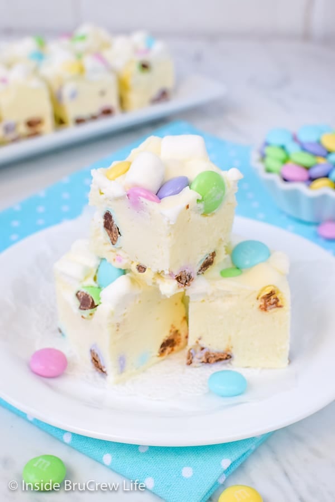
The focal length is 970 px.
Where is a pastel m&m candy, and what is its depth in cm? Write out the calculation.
Location: (209, 190)
Endpoints: (207, 170), (212, 212)
Size in pixels = √((212 - 207)² + (212 - 170)²) = 42 px
Physical size ≈ 1.3 cm
Distance = focal length × physical size / size in pixels = 970 × 1.3 / 42 = 30.0 cm
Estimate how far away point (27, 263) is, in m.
0.354
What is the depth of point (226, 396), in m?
0.304
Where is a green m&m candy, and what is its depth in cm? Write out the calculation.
Location: (44, 472)
Endpoints: (22, 477), (65, 468)
Size in pixels = √((65 - 22)² + (477 - 468)²) = 44 px
Physical size ≈ 1.3 cm
Distance = focal length × physical size / size in pixels = 970 × 1.3 / 44 = 28.7 cm
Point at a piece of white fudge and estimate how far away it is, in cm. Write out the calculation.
Location: (163, 210)
Endpoints: (93, 246), (237, 170)
Size in pixels = √((237 - 93)² + (246 - 170)²) = 163 px
Physical size ≈ 5.1 cm
Distance = focal length × physical size / size in pixels = 970 × 5.1 / 163 = 30.3 cm
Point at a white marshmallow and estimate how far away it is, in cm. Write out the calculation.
Location: (183, 147)
Endpoints: (161, 146), (205, 148)
Size in pixels = √((205 - 161)² + (148 - 146)²) = 44 px
Physical size ≈ 1.4 cm
Distance = focal length × physical size / size in pixels = 970 × 1.4 / 44 = 30.9 cm
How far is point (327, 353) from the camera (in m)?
0.307
